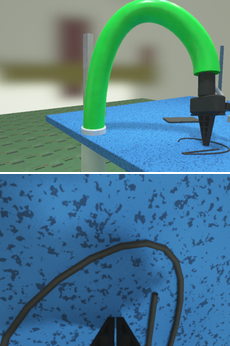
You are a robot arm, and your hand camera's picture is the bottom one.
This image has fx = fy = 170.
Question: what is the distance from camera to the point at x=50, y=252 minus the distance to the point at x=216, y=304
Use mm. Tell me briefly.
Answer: Approximately -45 mm.

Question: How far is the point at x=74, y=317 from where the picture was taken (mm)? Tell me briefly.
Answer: That's 113 mm.

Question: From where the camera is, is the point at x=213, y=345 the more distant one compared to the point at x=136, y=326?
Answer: Yes

